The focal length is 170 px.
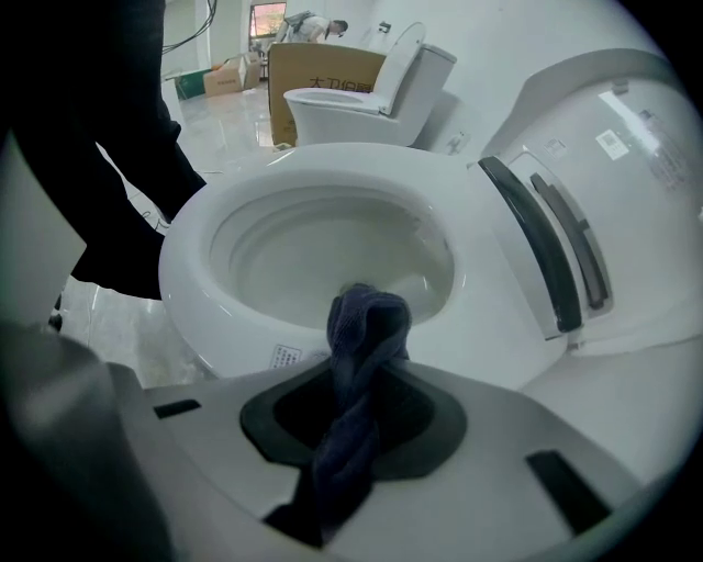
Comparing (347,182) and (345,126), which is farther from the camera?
(345,126)

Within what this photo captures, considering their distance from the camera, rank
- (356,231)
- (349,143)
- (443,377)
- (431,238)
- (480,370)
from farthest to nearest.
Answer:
(356,231)
(431,238)
(349,143)
(480,370)
(443,377)

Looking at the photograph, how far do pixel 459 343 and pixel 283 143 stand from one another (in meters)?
1.308

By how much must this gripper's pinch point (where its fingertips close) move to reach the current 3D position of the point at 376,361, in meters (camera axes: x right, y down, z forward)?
(0.020, -0.003, -0.015)

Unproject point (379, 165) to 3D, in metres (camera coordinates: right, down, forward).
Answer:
(0.037, -0.171, 0.223)

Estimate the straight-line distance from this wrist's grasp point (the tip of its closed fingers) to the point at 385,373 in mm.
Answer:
32

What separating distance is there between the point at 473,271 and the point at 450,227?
0.076 m

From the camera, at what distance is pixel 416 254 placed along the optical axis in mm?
352

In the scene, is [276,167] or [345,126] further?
[345,126]

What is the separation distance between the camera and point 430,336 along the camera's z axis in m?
0.156

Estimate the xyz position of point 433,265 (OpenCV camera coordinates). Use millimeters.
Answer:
(161, -25, 320)

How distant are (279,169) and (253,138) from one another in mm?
1237

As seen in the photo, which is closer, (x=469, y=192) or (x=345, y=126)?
(x=469, y=192)

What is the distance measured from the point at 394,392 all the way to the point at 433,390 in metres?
0.024

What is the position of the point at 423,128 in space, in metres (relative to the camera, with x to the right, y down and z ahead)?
(0.338, -0.733, 0.618)

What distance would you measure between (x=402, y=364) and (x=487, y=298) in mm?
165

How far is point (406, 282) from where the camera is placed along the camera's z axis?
0.374 metres

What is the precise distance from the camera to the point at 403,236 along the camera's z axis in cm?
35.8

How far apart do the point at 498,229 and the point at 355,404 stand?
273 mm

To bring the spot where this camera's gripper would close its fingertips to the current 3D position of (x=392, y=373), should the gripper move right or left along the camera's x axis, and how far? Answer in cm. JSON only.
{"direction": "right", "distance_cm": 2.7}

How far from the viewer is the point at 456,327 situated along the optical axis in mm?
162

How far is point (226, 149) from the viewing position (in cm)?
77.2

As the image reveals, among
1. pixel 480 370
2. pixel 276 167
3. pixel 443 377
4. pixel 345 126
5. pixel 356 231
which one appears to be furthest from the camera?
pixel 345 126

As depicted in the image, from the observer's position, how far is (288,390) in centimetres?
6.0

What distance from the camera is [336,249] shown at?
1.232ft

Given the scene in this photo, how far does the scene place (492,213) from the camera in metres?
0.196

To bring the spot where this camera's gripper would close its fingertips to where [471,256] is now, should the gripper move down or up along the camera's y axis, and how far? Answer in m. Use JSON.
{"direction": "up", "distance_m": 0.081}
